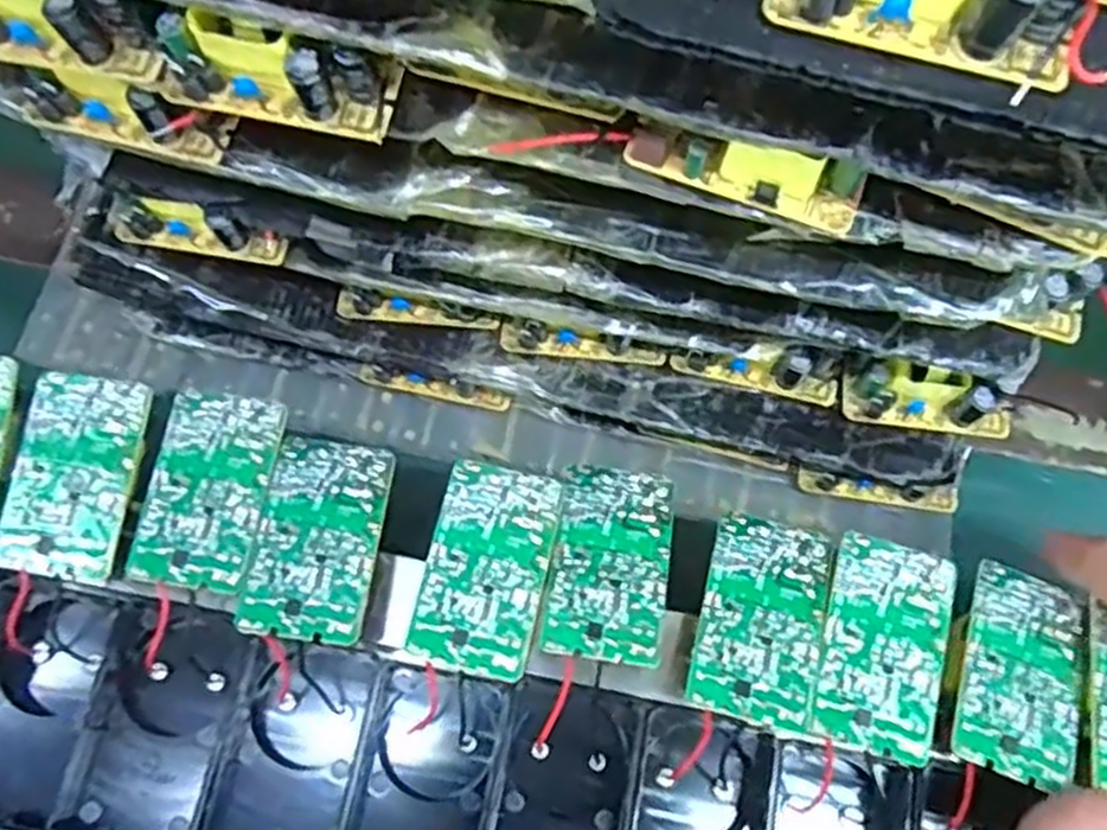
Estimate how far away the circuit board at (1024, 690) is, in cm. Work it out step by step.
Opposite edges: (1035, 577), (1007, 778)
Real span ≈ 6.2 cm
Apparent span = √((1035 - 1007)² + (778 - 577)²) = 203 px
Focal length ≈ 890 px
Distance = focal length × real span / apparent span = 890 × 6.2 / 203 = 27.2 cm
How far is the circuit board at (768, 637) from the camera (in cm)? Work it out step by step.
Opposite edges: (785, 525), (745, 721)
Real span ≈ 6.3 cm
Apparent span = √((785 - 745)² + (721 - 525)²) = 200 px
Distance = focal length × real span / apparent span = 890 × 6.3 / 200 = 28.0 cm
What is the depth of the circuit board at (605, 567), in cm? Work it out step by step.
Opposite edges: (626, 472), (597, 661)
Real span ≈ 6.2 cm
Apparent span = √((626 - 597)² + (661 - 472)²) = 191 px
Distance = focal length × real span / apparent span = 890 × 6.2 / 191 = 28.9 cm
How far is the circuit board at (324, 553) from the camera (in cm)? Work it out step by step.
Opposite edges: (336, 441), (294, 640)
Real span ≈ 6.4 cm
Apparent span = √((336 - 294)² + (640 - 441)²) = 203 px
Distance = focal length × real span / apparent span = 890 × 6.4 / 203 = 28.1 cm
